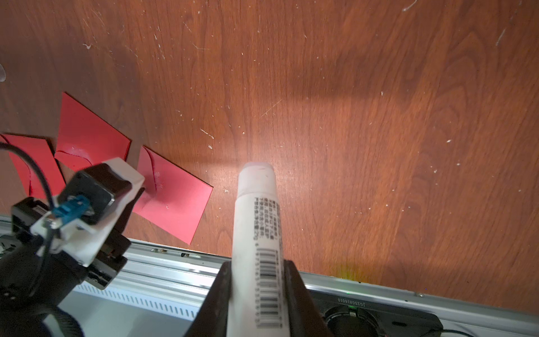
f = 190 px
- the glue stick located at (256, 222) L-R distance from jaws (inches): left by 0.1
